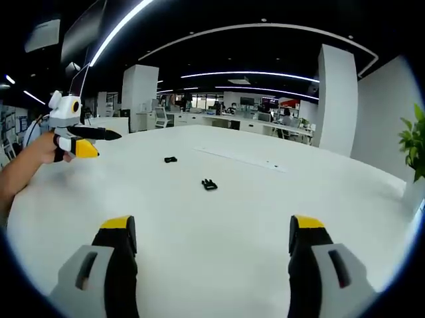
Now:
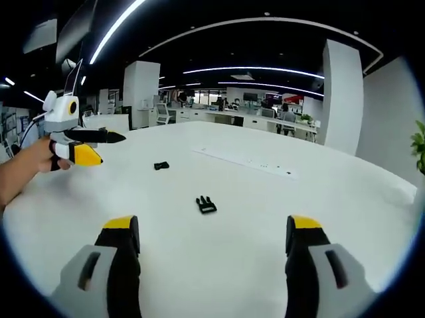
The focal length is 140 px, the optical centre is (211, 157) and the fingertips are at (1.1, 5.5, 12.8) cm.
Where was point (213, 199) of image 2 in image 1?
[216, 184]
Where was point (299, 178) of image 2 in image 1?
[294, 175]
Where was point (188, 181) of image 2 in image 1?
[190, 177]
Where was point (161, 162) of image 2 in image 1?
[170, 157]
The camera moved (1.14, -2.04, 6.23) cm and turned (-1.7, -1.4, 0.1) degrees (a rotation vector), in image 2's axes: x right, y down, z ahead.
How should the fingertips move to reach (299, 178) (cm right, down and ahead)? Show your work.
Same point in image 1: (294, 175)
Lens distortion: too large to triangulate
Depth ≈ 25.1 cm
Right of the camera ≈ 18.5 cm
Down from the camera ≈ 4.5 cm
Offset = (right, down, depth) - fingertips = (18.5, 4.5, 25.1) - (1.1, 5.5, 12.8) = (17.4, -1.0, 12.3) cm
Is that point where the fingertips would close? no
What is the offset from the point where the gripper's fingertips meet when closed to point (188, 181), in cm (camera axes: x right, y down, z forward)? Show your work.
Same point in image 1: (190, 177)
Lens distortion: too large to triangulate
Depth ≈ 22.8 cm
Right of the camera ≈ -3.8 cm
Down from the camera ≈ 4.1 cm
Offset = (right, down, depth) - fingertips = (-3.8, 4.1, 22.8) - (1.1, 5.5, 12.8) = (-4.9, -1.4, 10.0) cm
Is that point where the fingertips would close? no
